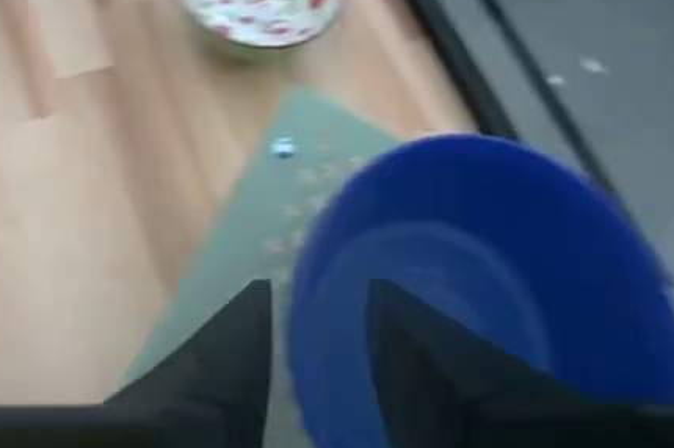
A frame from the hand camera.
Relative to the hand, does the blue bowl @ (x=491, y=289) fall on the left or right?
right
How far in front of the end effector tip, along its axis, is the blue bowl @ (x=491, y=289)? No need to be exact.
3 inches
